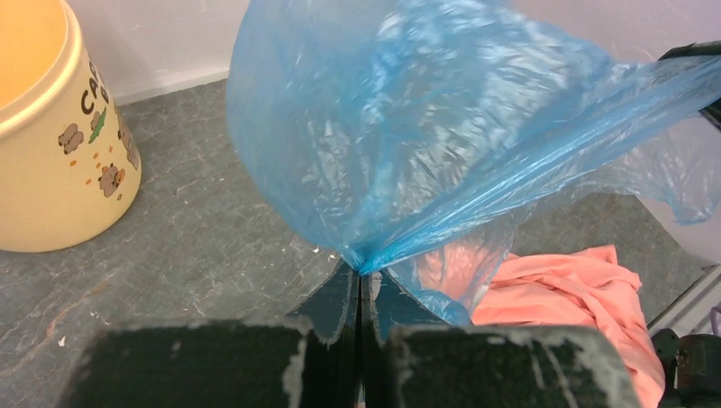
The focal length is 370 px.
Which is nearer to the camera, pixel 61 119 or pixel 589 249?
pixel 61 119

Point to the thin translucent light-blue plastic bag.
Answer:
(409, 127)

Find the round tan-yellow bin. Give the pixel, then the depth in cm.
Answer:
(52, 153), 33.3 cm

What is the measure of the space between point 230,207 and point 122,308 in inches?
7.13

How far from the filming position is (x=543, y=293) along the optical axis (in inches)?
20.41

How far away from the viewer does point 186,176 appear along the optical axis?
0.540m

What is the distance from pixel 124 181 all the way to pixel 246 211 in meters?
0.156

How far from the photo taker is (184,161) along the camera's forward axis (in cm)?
55.0

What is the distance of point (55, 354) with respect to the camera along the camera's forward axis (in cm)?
41.4

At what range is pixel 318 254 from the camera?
0.528 meters

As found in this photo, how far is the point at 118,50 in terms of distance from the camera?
0.532 m

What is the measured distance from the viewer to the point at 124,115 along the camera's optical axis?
56.5cm

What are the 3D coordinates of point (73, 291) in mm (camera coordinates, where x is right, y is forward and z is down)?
(-358, 445, 106)

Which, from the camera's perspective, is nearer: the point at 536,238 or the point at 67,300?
the point at 67,300

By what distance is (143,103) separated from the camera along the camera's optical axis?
58.1 cm

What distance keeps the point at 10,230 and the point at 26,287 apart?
0.336ft

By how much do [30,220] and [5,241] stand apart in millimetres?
58

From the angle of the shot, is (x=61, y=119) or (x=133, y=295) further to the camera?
(x=133, y=295)

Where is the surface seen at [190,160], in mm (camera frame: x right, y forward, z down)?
(-267, 553, -68)
